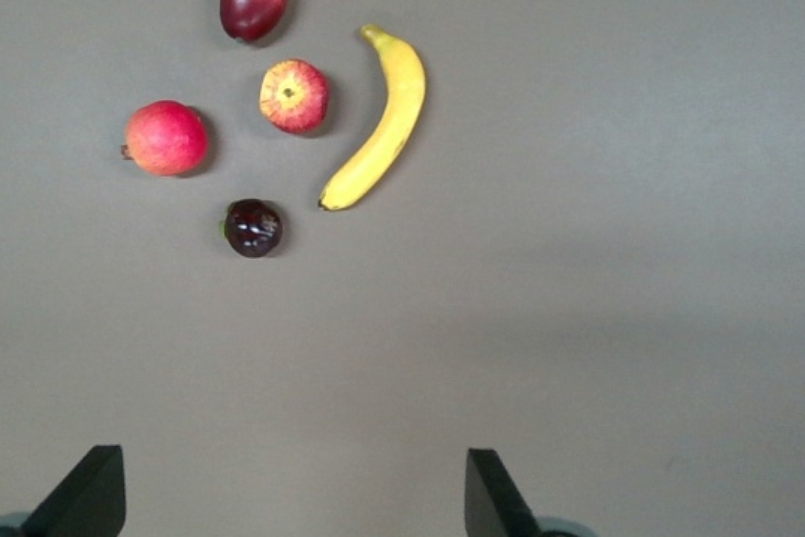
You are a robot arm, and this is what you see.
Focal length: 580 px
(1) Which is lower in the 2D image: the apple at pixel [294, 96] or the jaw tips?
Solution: the jaw tips
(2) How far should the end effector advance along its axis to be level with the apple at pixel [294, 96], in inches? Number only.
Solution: 16
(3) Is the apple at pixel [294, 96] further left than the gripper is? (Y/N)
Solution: Y
